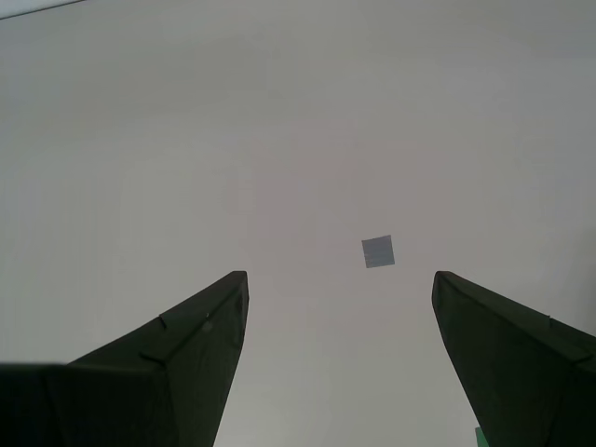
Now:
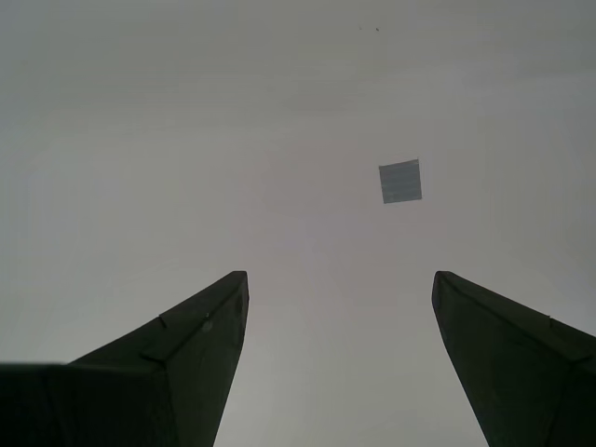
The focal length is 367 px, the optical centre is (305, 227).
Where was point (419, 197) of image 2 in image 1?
[393, 263]
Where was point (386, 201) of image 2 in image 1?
[368, 266]
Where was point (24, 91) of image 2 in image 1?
[94, 186]
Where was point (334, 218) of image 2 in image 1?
[329, 279]
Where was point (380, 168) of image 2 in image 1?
[362, 241]
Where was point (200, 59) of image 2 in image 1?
[229, 163]
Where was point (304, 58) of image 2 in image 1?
[305, 163]
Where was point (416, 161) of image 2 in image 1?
[389, 236]
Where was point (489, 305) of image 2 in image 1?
on the gripper
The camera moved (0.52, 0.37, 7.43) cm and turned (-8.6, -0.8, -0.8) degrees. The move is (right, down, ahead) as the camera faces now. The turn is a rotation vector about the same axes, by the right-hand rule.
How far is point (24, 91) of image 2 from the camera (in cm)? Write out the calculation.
In image 1: (94, 186)
Lens distortion: small
With the camera's turn undone = (94, 186) rotated by (8.6, 0.8, 0.8) degrees = (96, 126)
Disparity in x = 96 − 24 = 72 px
Pixels from centre = 96 − 305 = -209 px
Depth = (focal length × move right − pixels from centre × move ahead) / disparity = (367 × 0.52 − (-209) × 7.43) / 72 = (190.84 − (-1552.87)) / 72 = 1743.71 / 72 = 24.2 cm
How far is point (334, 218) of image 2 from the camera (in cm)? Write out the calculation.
In image 1: (329, 279)
Lens distortion: small
With the camera's turn undone = (329, 279) rotated by (8.6, 0.8, 0.8) degrees = (334, 224)
Disparity in y = 224 − 218 = 6 px, too small to triangulate
Depth ≈ 22.8 cm
